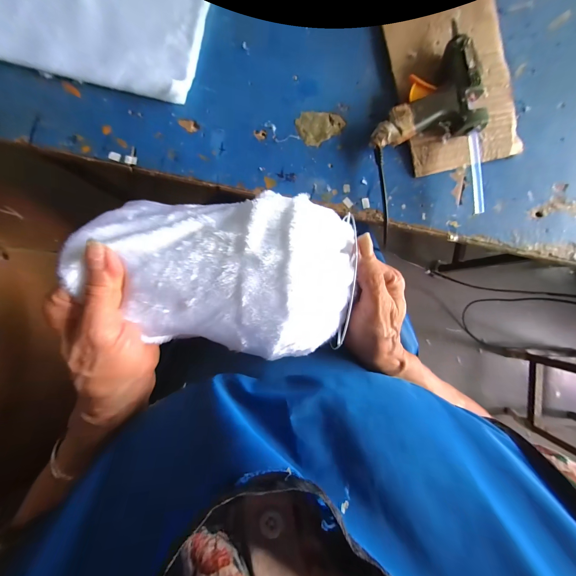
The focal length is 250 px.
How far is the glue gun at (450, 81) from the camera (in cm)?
29.0
